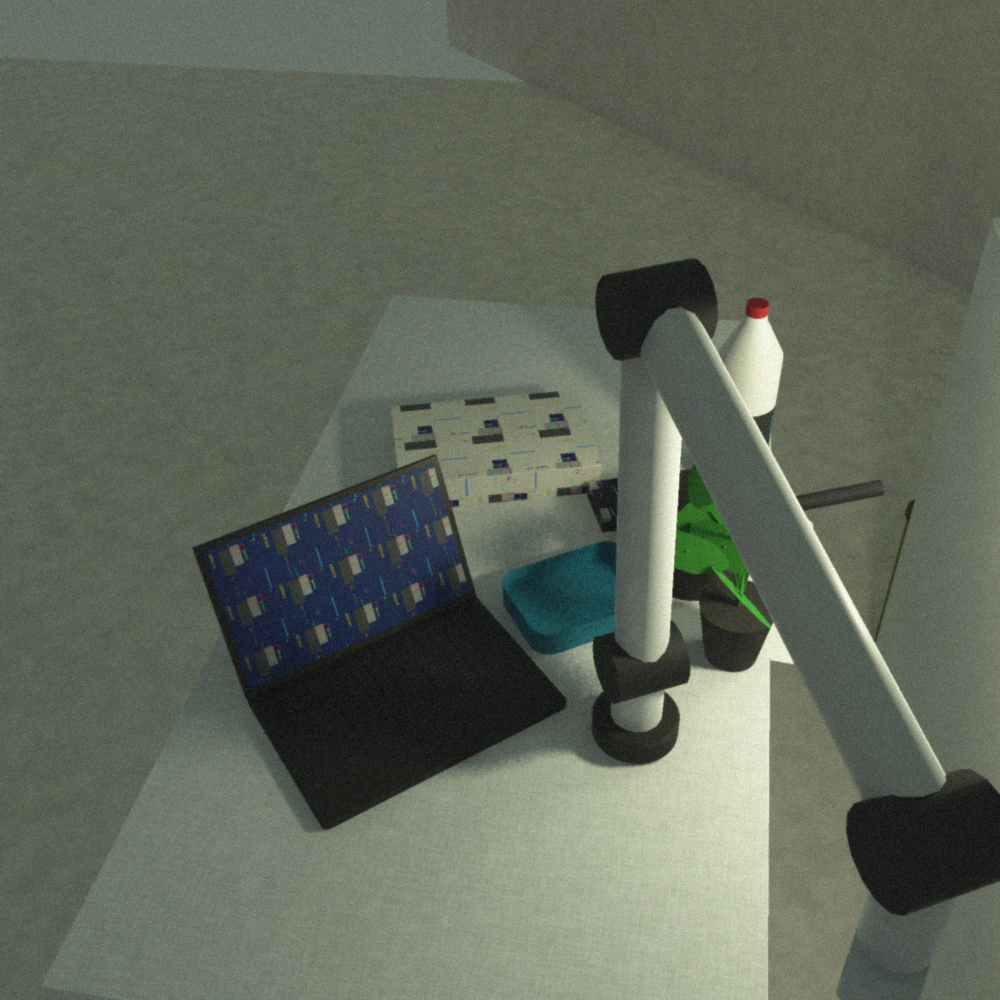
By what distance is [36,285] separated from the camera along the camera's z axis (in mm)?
4213

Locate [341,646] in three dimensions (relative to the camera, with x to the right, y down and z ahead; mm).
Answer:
(-203, 187, 1471)

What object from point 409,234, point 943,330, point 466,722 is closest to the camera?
point 466,722

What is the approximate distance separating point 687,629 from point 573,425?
41.4cm

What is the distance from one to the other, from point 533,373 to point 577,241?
2.539 metres

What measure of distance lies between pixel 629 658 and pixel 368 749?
0.334 metres

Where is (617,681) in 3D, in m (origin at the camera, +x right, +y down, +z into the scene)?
(0.129, 0.200, 1.266)

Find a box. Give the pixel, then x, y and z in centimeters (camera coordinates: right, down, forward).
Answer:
(501, 446), at (0.2, -8.1, 174.6)

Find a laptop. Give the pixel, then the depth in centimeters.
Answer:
(369, 641), 149.0 centimeters

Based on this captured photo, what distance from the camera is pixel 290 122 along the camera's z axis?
537.8 cm

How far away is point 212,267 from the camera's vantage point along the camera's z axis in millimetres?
4294

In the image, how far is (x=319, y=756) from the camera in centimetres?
135.2

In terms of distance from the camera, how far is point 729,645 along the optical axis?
1.414 meters

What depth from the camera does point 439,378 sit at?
6.519 ft

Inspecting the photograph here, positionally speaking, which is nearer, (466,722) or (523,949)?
(523,949)

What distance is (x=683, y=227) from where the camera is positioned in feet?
14.681

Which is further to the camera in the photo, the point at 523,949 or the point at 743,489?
the point at 523,949

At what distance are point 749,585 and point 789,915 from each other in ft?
3.496

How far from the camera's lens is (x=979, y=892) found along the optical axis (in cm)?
160.4
